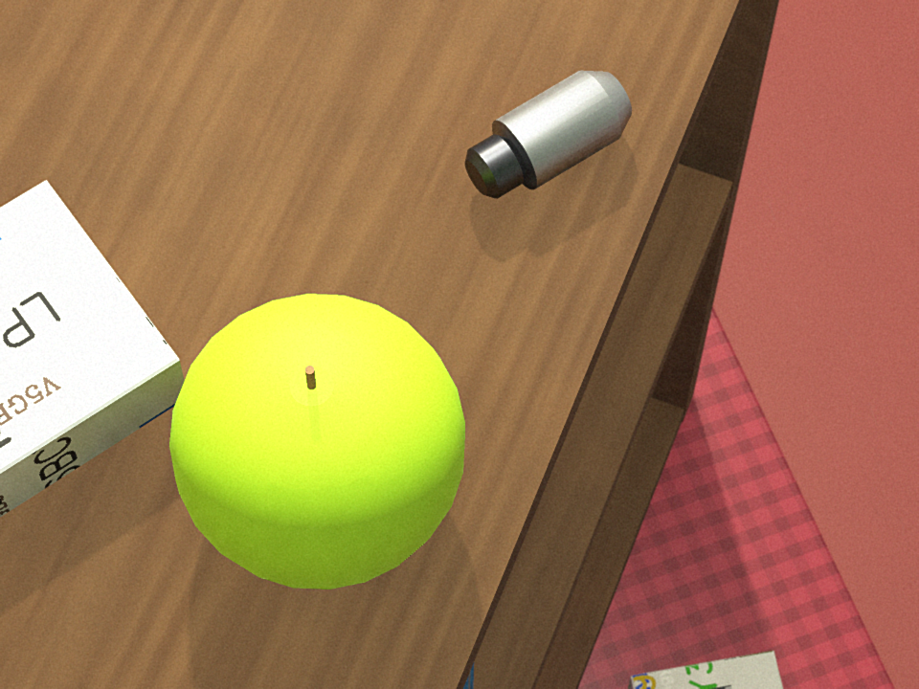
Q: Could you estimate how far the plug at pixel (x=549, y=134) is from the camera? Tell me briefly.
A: Its depth is about 74.5 centimetres.
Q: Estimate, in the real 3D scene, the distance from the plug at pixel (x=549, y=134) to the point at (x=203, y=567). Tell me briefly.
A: approx 16.4 centimetres
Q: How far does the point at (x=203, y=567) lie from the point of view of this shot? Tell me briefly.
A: The depth is 71.1 centimetres.
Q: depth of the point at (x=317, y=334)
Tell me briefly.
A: 66.2 centimetres.
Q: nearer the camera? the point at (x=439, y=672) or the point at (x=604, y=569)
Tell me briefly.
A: The point at (x=439, y=672), it seems.
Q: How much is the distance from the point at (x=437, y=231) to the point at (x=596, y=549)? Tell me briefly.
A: approx 48.0 centimetres
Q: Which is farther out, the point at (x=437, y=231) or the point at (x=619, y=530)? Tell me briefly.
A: The point at (x=619, y=530) is more distant.
